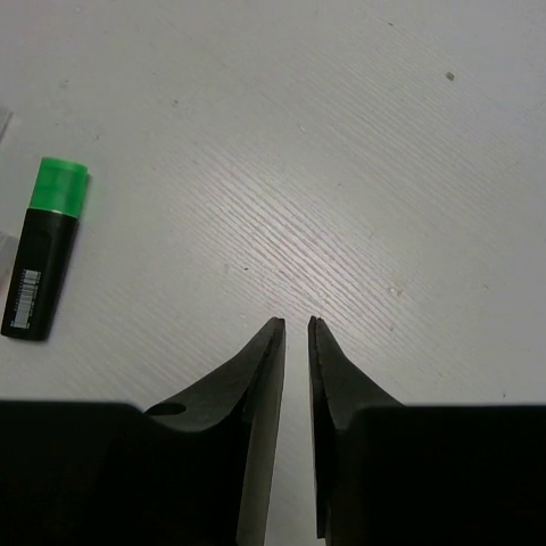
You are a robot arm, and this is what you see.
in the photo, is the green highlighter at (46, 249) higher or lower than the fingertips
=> In the photo, the green highlighter at (46, 249) appears higher than the fingertips.
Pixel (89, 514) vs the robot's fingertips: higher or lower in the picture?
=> Pixel (89, 514) is lower in the picture.
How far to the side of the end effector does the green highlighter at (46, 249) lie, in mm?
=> Something like 147 millimetres left.
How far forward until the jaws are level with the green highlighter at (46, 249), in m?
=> 0.089 metres.
